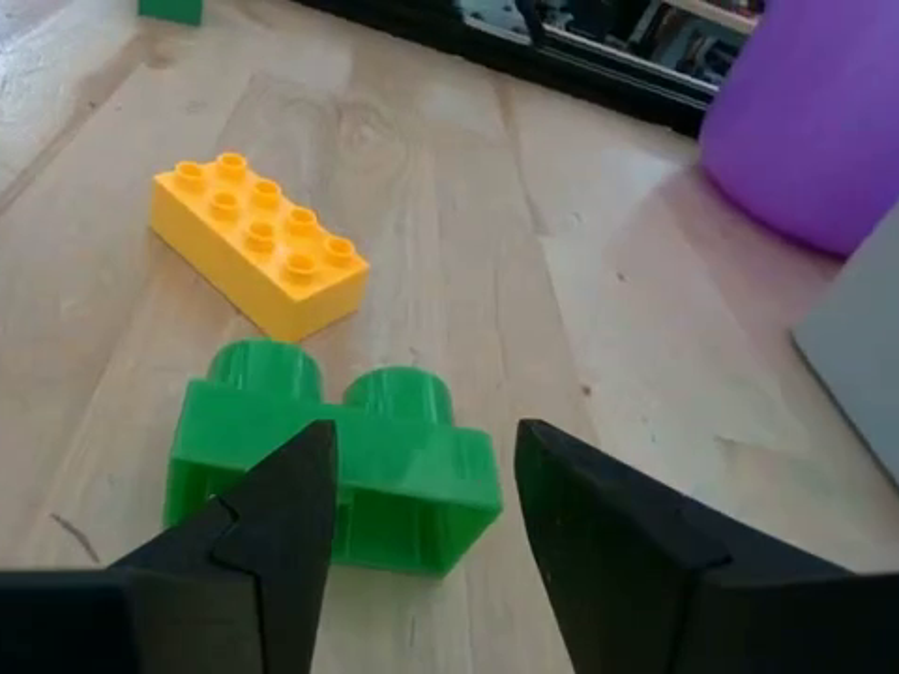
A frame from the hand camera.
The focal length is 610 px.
The span of the yellow brick near (289, 270) from edge to edge is 3.5 cm.
In real life, the yellow brick near (289, 270) is about 6.5 cm long.
Going straight from the yellow brick near (289, 270) to the green brick near (418, 495) covers 7.4 cm.
